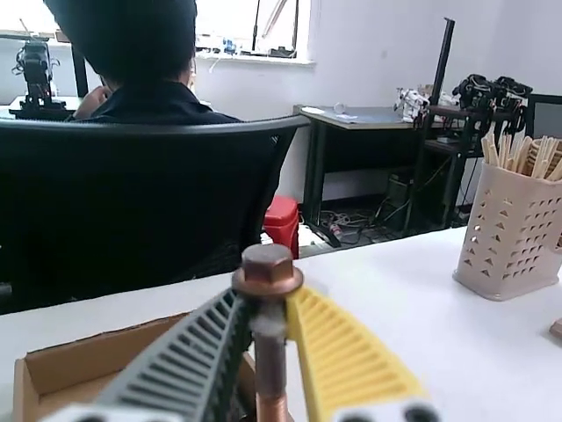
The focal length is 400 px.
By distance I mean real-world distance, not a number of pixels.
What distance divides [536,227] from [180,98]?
1.893ft

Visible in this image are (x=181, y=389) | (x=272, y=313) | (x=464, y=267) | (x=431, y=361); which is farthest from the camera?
(x=464, y=267)

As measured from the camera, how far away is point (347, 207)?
115.63 inches

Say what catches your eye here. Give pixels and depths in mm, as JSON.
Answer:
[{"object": "copper bolt", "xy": [268, 347], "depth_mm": 123}]

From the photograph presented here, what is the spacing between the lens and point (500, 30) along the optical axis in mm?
2932

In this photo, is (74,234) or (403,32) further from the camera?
(403,32)

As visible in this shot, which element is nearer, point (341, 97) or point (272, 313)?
point (272, 313)

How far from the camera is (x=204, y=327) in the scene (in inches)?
4.09

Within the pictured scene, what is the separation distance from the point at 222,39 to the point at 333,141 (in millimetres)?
918

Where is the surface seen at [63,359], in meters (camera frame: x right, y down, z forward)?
(-0.178, 0.120, 0.326)

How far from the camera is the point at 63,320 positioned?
42.6 centimetres

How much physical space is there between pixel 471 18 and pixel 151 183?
302.4 centimetres

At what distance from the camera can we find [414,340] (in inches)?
16.91

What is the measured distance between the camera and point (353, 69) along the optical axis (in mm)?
2695

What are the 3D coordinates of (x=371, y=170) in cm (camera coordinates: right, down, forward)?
(65.2, -30.1, 287.4)

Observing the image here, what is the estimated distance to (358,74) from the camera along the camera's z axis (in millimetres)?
2717

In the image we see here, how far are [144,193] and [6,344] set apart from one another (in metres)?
0.309

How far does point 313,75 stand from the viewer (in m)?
2.613
